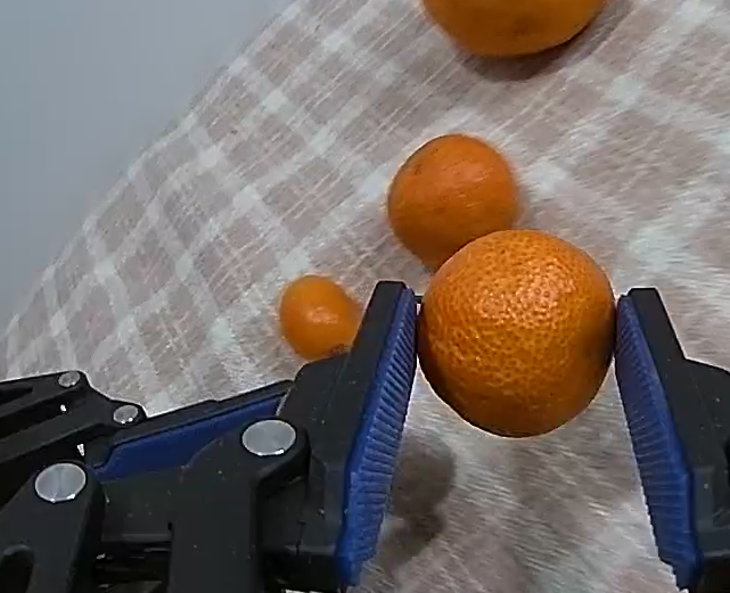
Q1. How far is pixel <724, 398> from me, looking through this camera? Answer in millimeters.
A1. Roughly 90 millimeters.

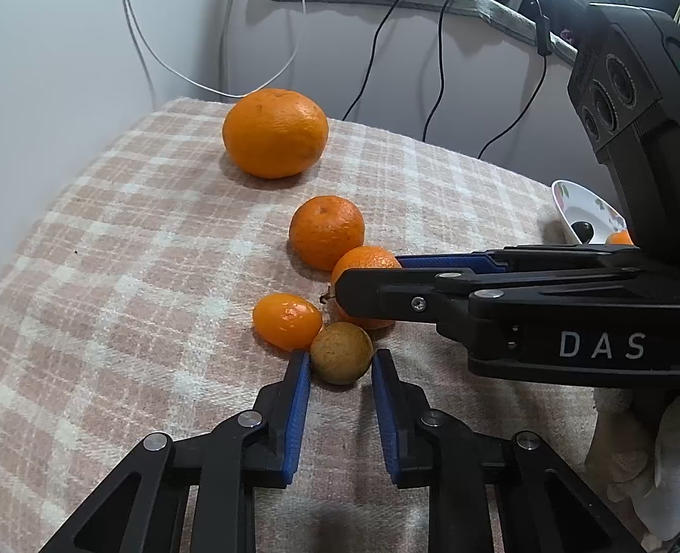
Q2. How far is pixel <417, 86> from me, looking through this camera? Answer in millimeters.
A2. Roughly 406 millimeters.

